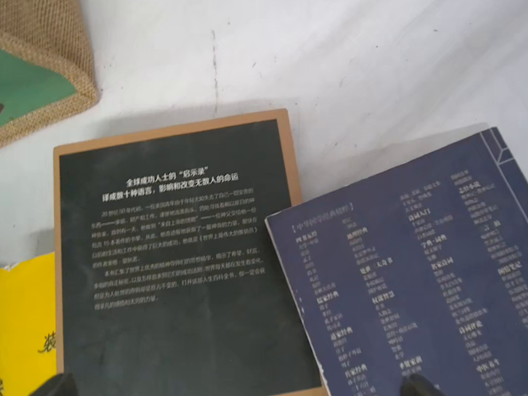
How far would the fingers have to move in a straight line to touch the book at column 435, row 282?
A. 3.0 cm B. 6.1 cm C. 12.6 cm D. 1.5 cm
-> C
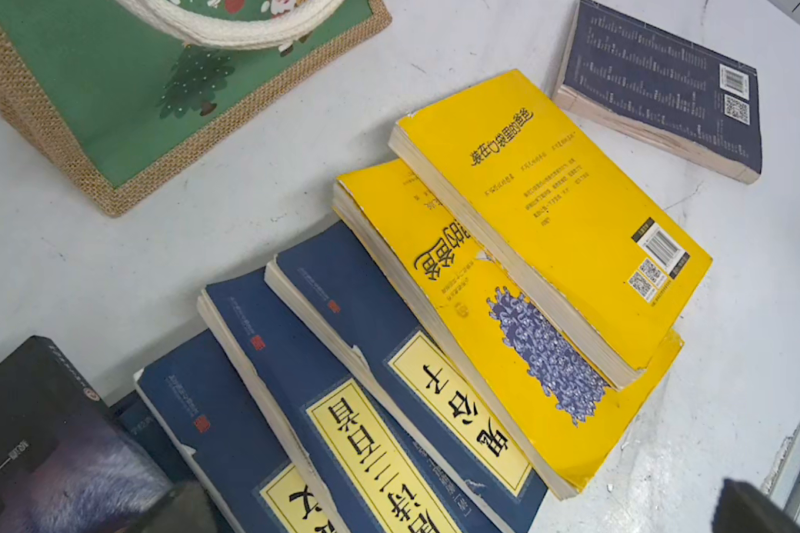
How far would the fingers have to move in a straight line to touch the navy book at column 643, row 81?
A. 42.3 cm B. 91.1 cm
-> A
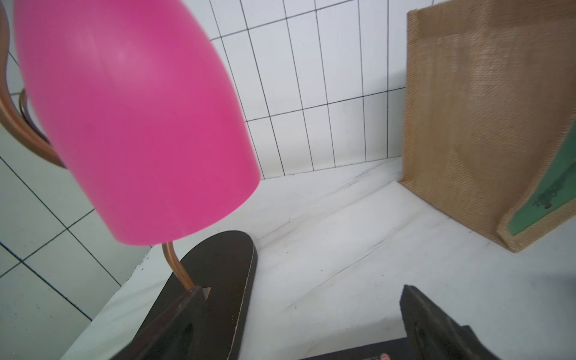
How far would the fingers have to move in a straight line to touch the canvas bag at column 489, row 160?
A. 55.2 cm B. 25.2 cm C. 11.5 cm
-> B
